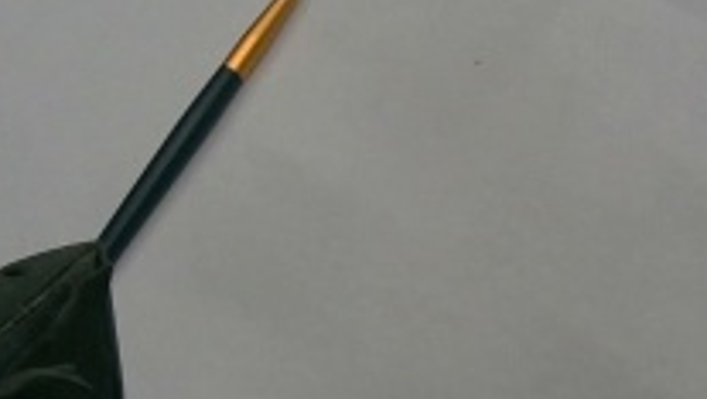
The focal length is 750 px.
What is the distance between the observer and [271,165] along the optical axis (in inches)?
8.09

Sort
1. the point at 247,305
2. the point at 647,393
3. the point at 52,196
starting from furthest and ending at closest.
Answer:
1. the point at 52,196
2. the point at 247,305
3. the point at 647,393

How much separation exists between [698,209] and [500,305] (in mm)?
57

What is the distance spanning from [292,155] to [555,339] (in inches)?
3.37

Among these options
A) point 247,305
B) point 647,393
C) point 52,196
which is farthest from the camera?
point 52,196

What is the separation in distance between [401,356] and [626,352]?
0.176 ft

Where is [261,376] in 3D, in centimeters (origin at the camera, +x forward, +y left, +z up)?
(17.9, 2.2, -4.3)

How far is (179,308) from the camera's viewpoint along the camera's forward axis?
0.623 feet

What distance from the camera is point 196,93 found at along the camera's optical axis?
0.219 meters

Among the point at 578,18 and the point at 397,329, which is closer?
the point at 397,329

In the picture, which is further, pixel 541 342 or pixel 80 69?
pixel 80 69

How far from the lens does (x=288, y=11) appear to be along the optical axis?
22.7 centimetres

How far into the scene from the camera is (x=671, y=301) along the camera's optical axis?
0.175 meters

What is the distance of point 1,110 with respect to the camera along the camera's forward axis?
225 millimetres

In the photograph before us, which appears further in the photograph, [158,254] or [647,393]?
[158,254]

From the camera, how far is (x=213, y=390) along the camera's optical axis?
0.179 meters

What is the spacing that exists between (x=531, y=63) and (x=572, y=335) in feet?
0.264

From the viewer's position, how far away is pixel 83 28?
235 millimetres

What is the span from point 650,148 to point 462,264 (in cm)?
6.0

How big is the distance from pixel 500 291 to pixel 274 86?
0.288 feet

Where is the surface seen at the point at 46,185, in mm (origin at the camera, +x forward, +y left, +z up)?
(211, 84, 4)

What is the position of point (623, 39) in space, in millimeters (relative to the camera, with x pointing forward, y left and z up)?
(211, -78, 46)

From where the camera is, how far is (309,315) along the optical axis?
18.5cm
